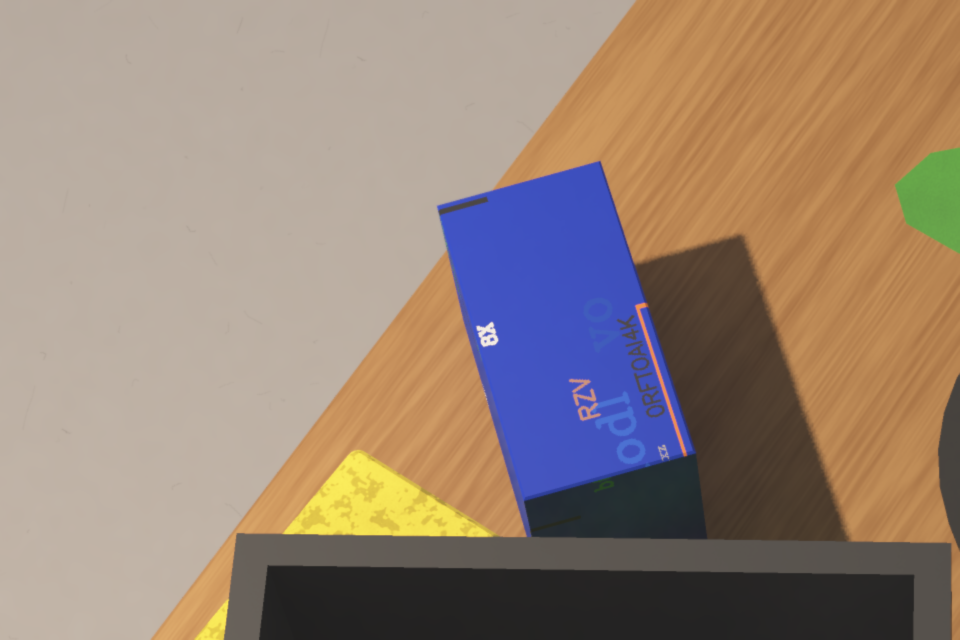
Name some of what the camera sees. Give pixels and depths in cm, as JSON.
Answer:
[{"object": "box", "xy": [572, 361], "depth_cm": 120.8}]

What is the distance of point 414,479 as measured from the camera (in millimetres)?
1281

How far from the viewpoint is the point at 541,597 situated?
1.025m

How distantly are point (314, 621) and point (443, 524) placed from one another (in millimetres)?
193

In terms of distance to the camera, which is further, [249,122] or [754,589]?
[249,122]

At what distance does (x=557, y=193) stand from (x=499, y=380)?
7.5 cm

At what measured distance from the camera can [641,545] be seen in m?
1.010

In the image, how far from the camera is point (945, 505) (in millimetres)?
1102

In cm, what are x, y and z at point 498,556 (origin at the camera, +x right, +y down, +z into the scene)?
(0.5, 6.6, 101.4)

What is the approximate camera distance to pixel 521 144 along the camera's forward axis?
2.414 m

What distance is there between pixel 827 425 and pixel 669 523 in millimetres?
84

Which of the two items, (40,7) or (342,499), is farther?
(40,7)

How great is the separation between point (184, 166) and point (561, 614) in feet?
4.697

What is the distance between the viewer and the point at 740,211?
1323 millimetres

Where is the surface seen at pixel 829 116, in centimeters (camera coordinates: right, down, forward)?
(12.9, -7.5, 134.0)

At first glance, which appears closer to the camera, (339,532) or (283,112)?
(339,532)

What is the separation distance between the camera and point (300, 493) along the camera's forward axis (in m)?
1.284

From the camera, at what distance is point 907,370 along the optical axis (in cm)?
128.1
